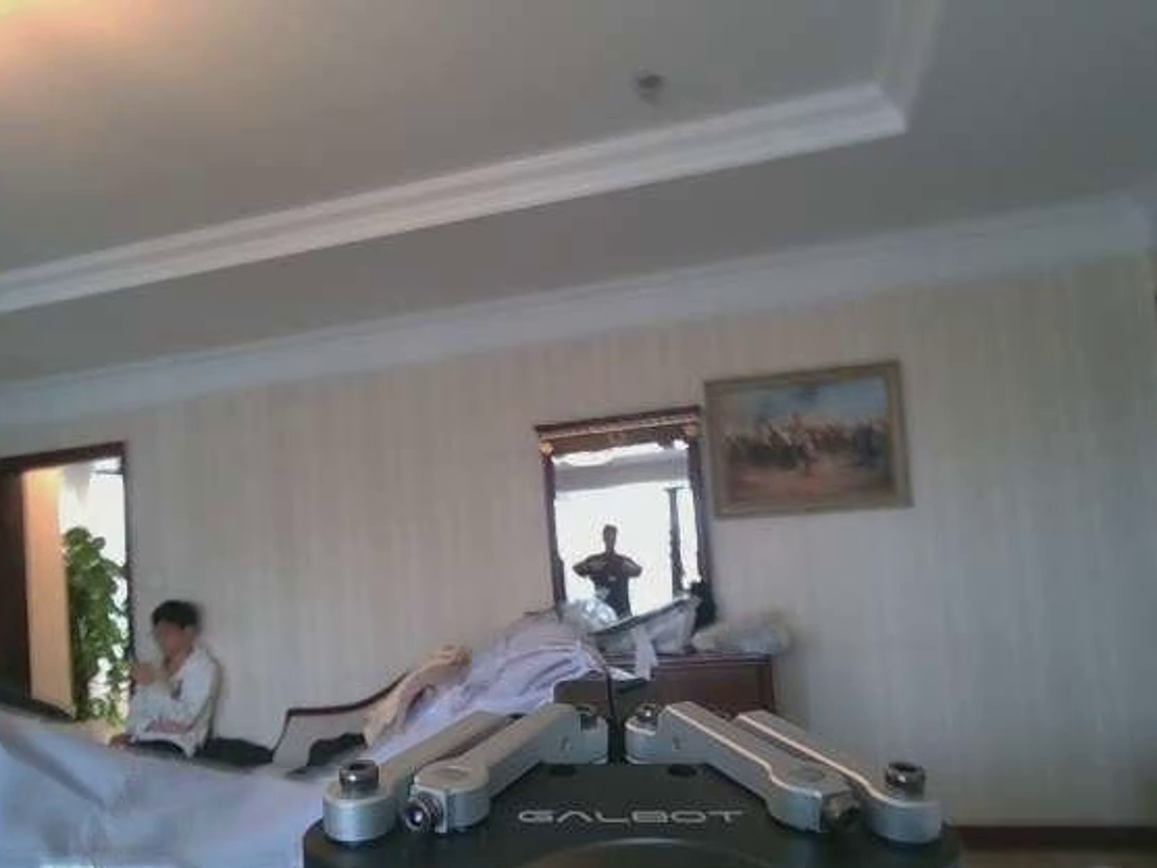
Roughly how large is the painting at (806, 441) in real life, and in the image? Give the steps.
Real span ~ 80.7 cm
Edges: (708, 452), (903, 432)
Span in pixels = sqrt((903 - 708)**2 + (452 - 432)**2) = 196 px
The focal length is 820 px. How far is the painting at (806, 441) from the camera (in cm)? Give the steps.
Depth = focal length * real span / span in pixels = 820 * 80.7 / 196 = 337.6 cm
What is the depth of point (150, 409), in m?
4.423
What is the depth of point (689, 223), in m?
3.109
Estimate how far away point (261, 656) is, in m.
4.169
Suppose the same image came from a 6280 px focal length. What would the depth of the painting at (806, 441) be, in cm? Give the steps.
Depth = focal length * real span / span in pixels = 6280 * 80.7 / 196 = 2585.7 cm
